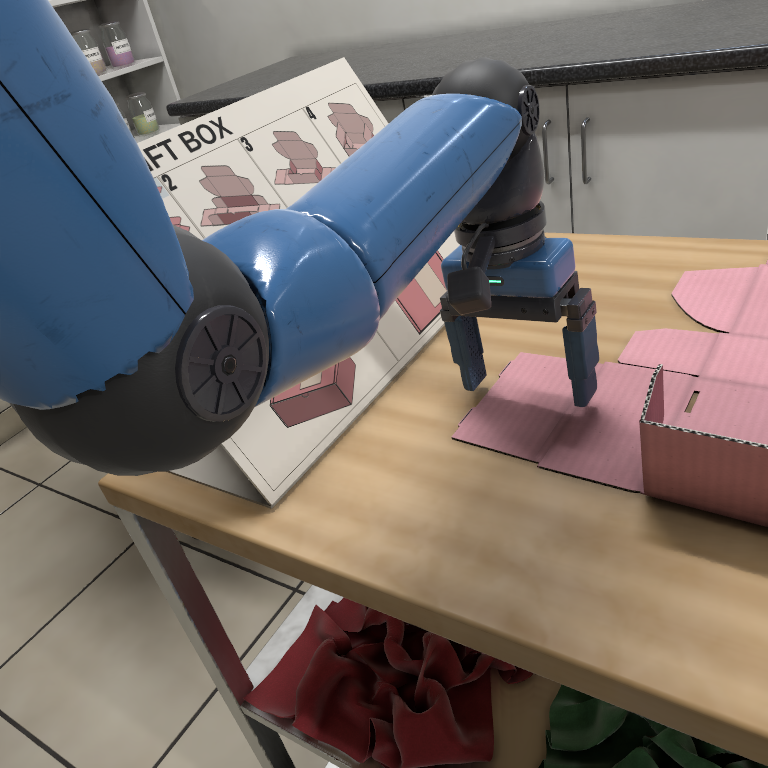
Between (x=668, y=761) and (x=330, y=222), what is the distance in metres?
0.634

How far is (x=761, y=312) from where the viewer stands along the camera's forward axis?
0.642 m

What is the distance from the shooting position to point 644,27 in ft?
4.725

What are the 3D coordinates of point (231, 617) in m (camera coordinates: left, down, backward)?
(0.333, 0.509, -1.460)

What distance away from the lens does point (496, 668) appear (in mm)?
778

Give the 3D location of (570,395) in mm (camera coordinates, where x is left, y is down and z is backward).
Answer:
(-165, 10, -593)

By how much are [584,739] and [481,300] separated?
505mm

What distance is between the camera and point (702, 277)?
71.8 centimetres

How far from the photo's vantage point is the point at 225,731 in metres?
1.242

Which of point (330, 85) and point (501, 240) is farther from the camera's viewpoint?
point (330, 85)

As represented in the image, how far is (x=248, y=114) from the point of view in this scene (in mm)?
644

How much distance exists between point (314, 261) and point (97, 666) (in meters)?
1.431

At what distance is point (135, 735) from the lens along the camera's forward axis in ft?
4.168

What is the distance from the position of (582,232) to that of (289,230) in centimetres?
130.4

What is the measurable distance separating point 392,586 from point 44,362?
1.040 feet

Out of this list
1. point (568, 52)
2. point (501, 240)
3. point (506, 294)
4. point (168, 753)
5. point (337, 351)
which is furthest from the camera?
point (568, 52)

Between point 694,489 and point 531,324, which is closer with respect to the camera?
point 694,489

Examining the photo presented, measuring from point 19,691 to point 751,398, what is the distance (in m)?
1.510

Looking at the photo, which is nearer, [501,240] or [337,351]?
[337,351]

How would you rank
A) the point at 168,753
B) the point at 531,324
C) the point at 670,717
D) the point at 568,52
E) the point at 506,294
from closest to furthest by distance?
the point at 670,717, the point at 506,294, the point at 531,324, the point at 168,753, the point at 568,52

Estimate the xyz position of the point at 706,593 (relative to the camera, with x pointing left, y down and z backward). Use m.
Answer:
(-0.197, 0.128, -0.409)

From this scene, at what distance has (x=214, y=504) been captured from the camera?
0.568 m

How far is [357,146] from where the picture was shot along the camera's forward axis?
730 mm
